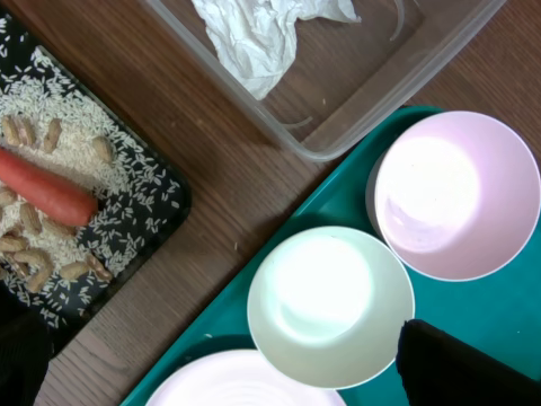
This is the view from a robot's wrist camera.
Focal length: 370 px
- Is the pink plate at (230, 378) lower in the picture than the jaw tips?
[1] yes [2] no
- 1
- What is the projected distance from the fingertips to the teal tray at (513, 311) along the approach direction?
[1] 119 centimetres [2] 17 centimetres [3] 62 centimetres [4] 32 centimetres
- 2
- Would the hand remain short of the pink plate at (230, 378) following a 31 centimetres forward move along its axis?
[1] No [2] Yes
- 1
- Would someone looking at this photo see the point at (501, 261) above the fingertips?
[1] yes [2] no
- 1
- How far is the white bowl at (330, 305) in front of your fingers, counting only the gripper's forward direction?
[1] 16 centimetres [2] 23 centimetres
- 1
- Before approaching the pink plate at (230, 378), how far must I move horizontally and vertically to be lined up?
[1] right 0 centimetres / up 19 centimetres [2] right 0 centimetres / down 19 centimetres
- 2
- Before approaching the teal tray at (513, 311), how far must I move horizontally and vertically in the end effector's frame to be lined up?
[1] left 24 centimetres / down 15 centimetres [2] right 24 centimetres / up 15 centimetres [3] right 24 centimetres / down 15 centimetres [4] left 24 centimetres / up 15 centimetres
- 3
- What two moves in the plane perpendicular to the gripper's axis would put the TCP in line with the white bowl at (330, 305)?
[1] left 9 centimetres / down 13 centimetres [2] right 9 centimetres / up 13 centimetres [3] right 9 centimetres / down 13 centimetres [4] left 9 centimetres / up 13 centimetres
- 3
